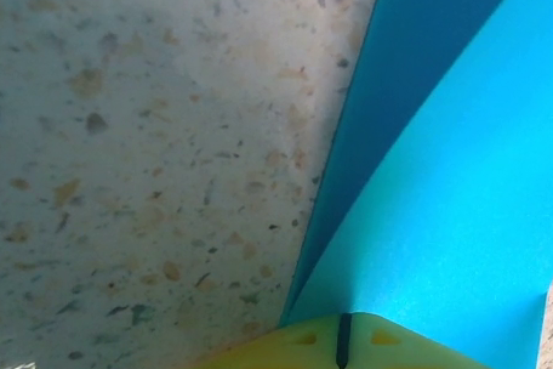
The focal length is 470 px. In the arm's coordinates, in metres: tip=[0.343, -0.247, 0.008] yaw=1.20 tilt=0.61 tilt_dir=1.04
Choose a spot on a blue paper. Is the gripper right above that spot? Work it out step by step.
Blue paper: pixel (450, 245)
Where the gripper would land: (338, 331)
Gap right in the image ≈ 0.027 m
Gap up in the image ≈ 0.010 m
Image right, in the arm's axes = (cos(yaw), sin(yaw)) = (cos(1.20), sin(1.20)) = (0.362, 0.932)
Image up, in the arm's axes = (-sin(yaw), cos(yaw)) = (-0.932, 0.362)
Move = gap right × image right + gap up × image up = 0.027 × (0.362, 0.932) + 0.010 × (-0.932, 0.362) = (0.000, 0.029) m
Target = tip + move = (0.343, -0.247) + (0.000, 0.029) = (0.343, -0.218) m
Distance to move = √(0.000² + 0.029²) = 0.029 m
Lined up (within 0.02 m)? 0.029 ≥ 0.02, so no
